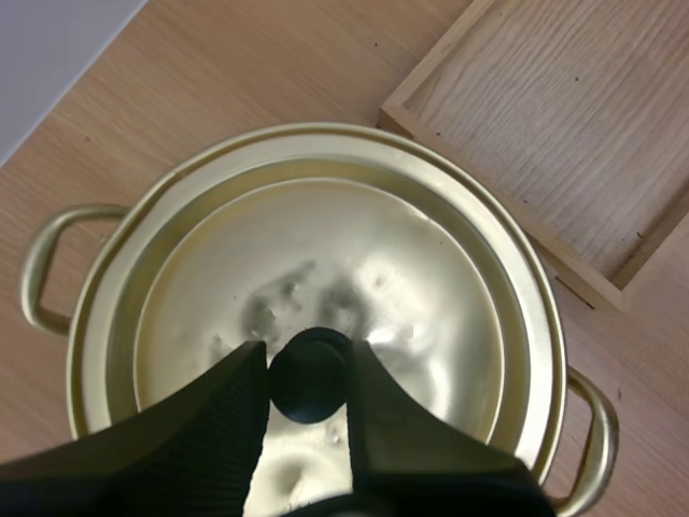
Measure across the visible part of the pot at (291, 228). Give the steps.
Actual span ≈ 18.7 cm
Opposite edges: (28, 252), (562, 337)
Span in the image = √((562 - 28)² + (337 - 252)²) = 541 px
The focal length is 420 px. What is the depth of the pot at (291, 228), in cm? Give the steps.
Distance from the camera = focal length · actual span / span in the image = 420 · 18.7 / 541 = 14.5 cm
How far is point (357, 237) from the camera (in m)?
0.149
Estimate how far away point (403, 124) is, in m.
0.211
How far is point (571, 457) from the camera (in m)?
0.228
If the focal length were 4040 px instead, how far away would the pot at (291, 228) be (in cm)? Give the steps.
Distance from the camera = focal length · actual span / span in the image = 4040 · 18.7 / 541 = 139.6 cm
